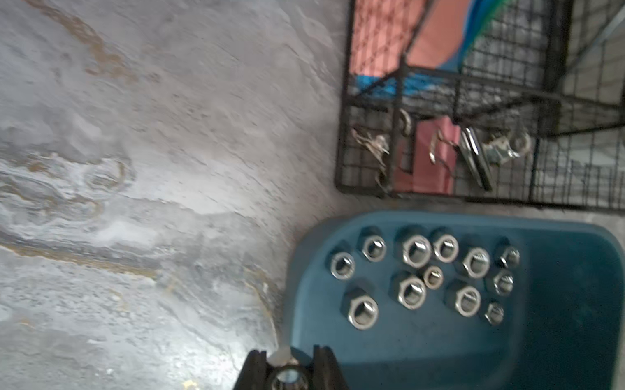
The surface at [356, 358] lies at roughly 8.5 in from the camera.
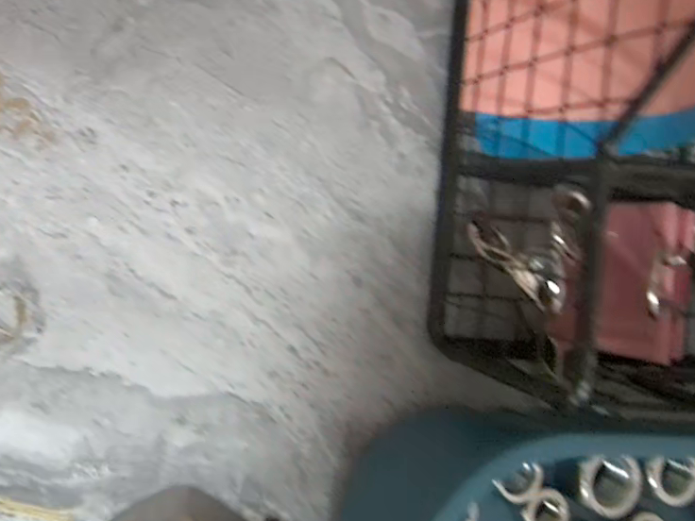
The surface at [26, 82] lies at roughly 7.1 in from the camera.
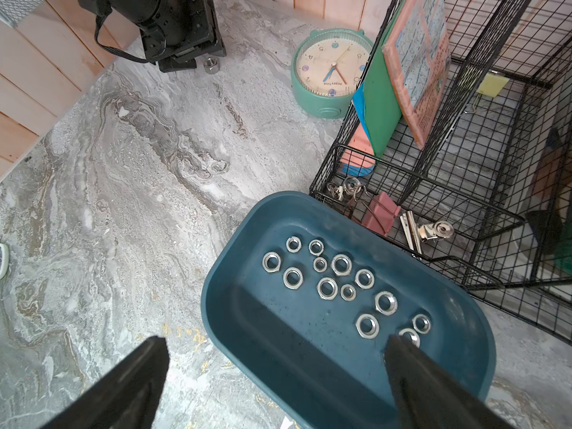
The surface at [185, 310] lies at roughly 11.7 in from the camera.
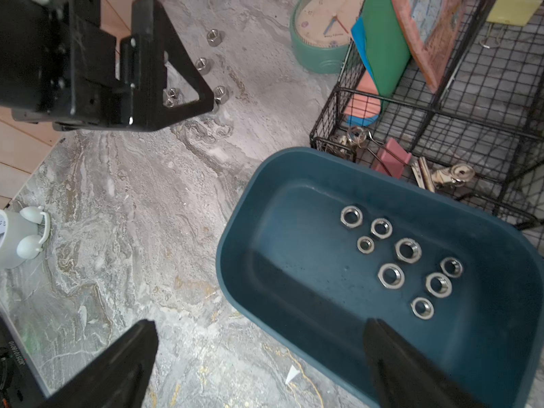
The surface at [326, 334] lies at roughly 9.6 in from the camera.
